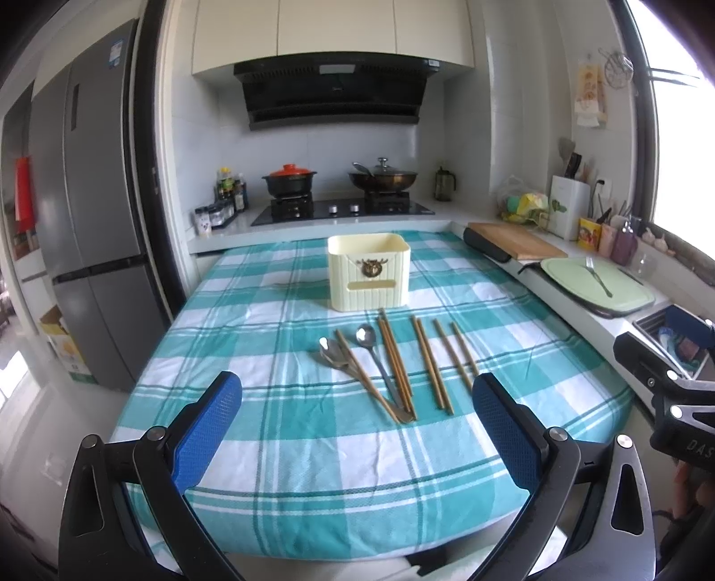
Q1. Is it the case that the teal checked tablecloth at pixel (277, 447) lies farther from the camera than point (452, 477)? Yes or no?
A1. yes

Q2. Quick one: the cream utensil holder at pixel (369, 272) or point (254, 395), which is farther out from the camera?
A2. cream utensil holder at pixel (369, 272)

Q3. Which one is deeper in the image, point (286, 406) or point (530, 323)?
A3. point (530, 323)

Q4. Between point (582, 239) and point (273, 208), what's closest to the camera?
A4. point (582, 239)

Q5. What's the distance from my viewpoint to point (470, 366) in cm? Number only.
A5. 40.7

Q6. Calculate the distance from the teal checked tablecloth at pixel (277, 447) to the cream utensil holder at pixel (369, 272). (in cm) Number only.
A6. 34.7

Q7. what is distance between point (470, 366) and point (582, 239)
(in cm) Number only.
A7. 85.5

